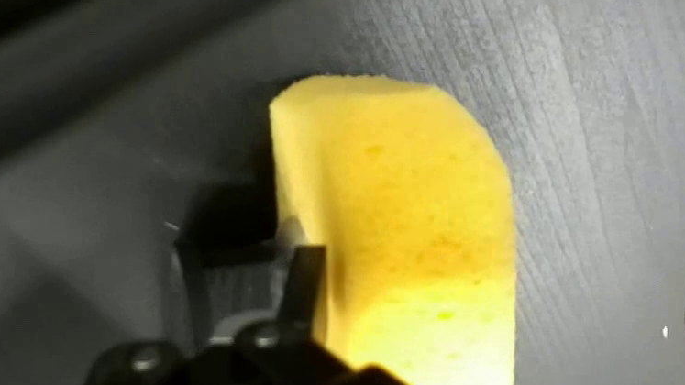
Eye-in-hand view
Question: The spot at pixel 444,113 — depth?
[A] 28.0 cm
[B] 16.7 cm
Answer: B

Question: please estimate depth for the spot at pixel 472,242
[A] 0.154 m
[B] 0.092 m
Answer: A

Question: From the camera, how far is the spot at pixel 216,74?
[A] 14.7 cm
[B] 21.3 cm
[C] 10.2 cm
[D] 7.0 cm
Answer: B

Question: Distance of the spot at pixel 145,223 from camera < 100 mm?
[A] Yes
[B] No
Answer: B

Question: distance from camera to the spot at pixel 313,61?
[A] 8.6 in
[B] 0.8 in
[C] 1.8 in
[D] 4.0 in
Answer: A

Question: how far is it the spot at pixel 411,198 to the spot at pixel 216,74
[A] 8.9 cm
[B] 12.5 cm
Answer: A

